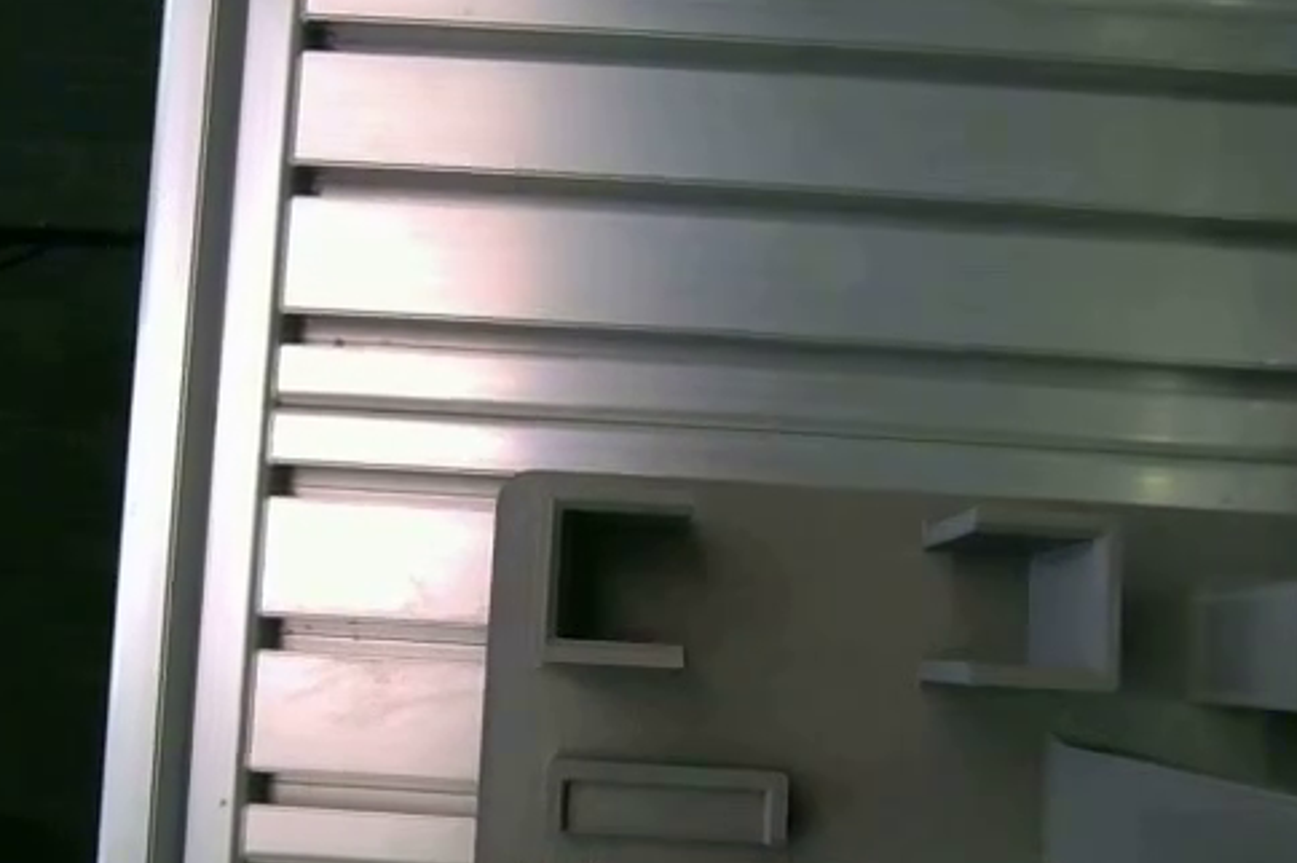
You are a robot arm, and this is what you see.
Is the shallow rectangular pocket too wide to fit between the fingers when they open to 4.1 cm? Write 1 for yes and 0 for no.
0
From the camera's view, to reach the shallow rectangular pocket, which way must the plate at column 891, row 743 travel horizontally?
left
